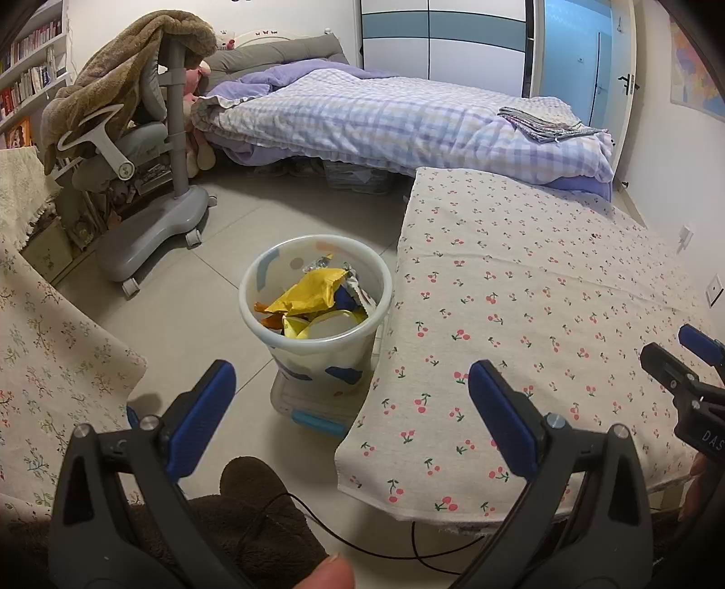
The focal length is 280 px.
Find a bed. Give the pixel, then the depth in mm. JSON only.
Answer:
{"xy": [408, 122], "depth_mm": 634}

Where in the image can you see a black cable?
(363, 548)

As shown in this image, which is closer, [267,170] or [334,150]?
[334,150]

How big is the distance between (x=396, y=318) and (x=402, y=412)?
104 millimetres

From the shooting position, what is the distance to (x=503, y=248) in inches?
13.41

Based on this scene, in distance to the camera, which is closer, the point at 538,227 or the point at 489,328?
the point at 489,328

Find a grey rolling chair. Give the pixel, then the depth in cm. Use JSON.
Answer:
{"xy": [179, 151], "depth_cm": 88.5}

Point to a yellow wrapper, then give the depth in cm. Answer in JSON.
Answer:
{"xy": [313, 290], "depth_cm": 31.9}

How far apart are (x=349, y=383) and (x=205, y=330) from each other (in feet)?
1.539

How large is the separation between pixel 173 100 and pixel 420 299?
1163 millimetres

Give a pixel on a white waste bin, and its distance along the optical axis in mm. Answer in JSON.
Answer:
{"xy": [316, 344], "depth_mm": 269}

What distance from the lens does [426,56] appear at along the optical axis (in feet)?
6.039

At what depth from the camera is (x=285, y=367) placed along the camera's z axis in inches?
13.73

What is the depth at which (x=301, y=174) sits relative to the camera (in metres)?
1.264

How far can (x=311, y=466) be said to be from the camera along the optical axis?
0.432 metres

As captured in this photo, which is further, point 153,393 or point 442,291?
point 153,393

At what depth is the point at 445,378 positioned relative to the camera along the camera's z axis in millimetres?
225

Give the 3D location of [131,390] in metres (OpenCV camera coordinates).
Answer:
(-0.464, 0.223, 0.420)

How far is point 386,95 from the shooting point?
711 millimetres

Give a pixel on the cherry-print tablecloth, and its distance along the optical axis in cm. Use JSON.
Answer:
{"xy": [521, 281], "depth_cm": 29.6}

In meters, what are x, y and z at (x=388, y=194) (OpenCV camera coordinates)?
(0.149, -0.372, 1.100)

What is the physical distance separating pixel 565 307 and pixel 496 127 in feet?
1.594

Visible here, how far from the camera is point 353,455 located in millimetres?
195
